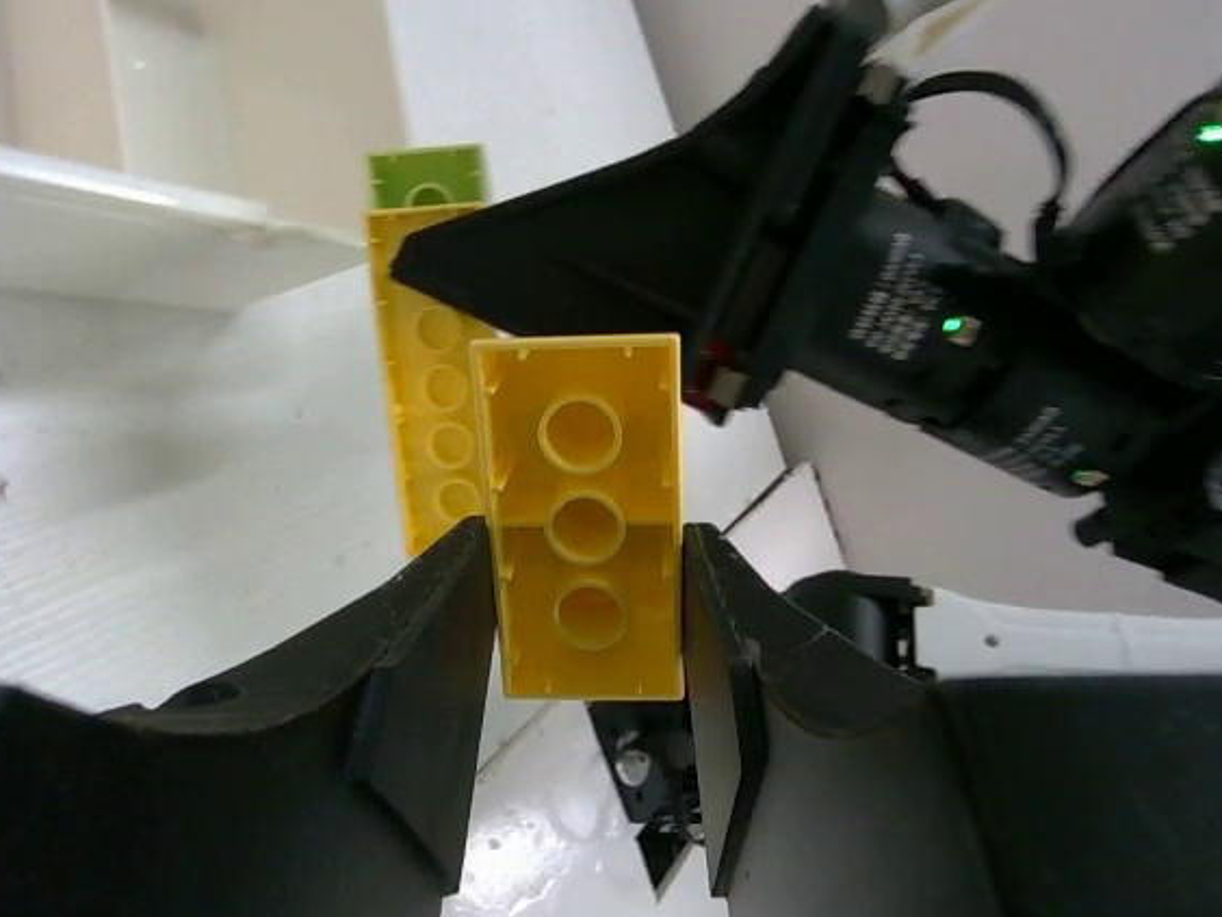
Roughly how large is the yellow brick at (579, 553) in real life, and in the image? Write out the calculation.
True size ≈ 6.2 cm
Edges: (574, 339), (583, 698)
Apparent size = √((583 − 574)² + (698 − 339)²) = 359 px
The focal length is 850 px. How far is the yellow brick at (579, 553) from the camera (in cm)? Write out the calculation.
Depth = focal length × true size / apparent size = 850 × 6.2 / 359 = 14.7 cm
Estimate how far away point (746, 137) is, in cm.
20.0
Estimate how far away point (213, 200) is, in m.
0.218
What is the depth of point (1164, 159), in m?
0.180
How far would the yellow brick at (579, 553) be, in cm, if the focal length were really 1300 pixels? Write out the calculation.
Depth = focal length × true size / apparent size = 1300 × 6.2 / 359 = 22.5 cm
